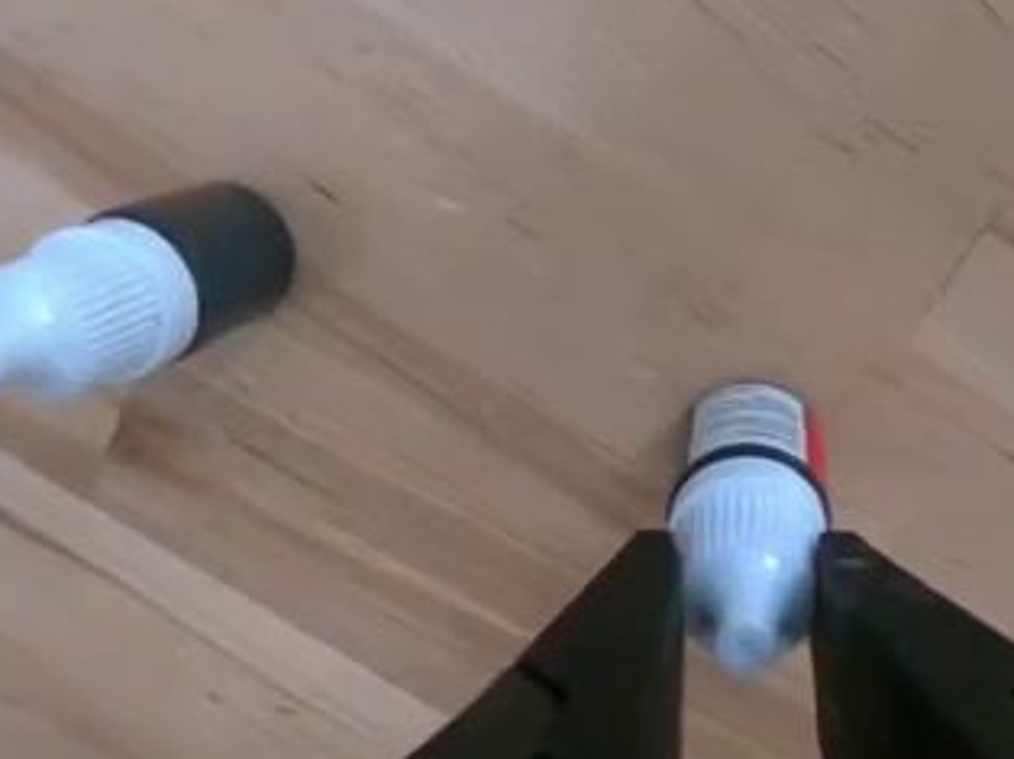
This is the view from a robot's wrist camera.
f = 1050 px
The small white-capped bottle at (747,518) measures 0.016 m across.
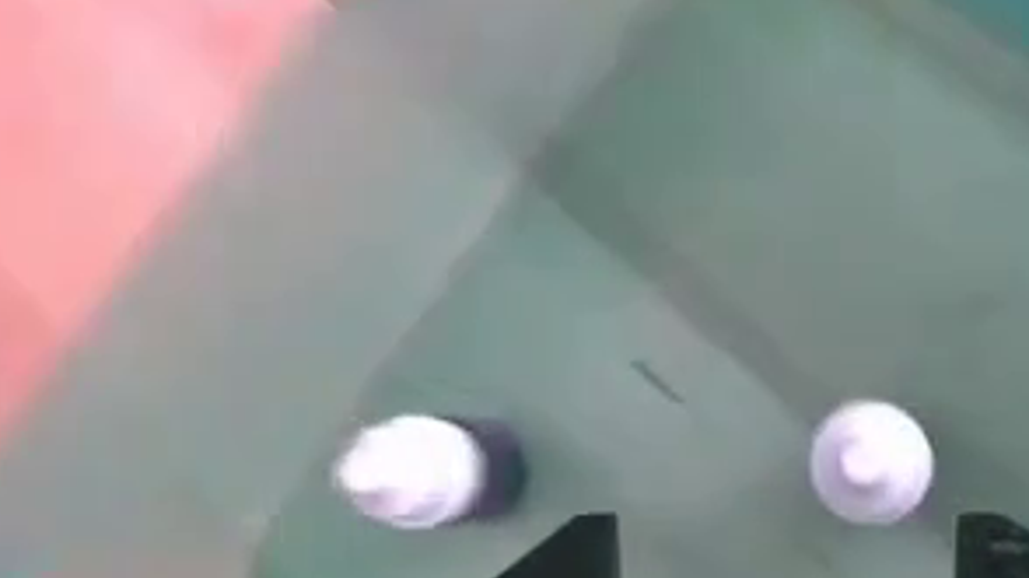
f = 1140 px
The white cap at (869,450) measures 0.017 m across.
